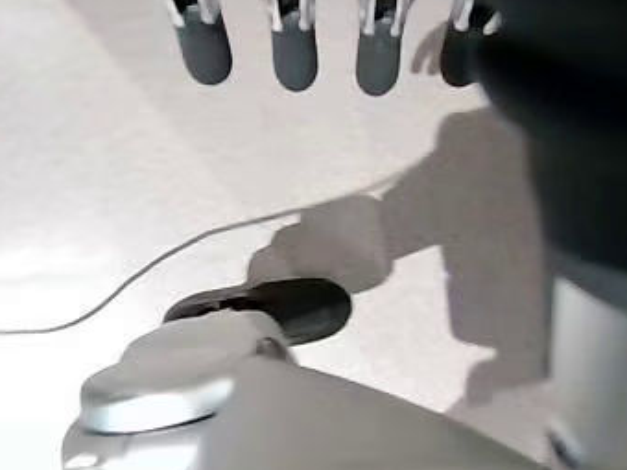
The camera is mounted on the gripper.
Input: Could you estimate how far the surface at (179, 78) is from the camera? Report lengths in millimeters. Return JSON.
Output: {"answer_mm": 725}
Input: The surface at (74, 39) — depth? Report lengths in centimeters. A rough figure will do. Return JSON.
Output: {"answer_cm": 72}
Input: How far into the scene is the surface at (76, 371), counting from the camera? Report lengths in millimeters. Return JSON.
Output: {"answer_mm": 692}
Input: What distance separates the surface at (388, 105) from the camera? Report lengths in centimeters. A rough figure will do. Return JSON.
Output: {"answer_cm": 74}
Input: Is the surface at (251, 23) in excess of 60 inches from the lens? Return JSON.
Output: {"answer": false}
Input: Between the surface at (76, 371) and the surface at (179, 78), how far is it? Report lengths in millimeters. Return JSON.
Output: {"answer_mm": 378}
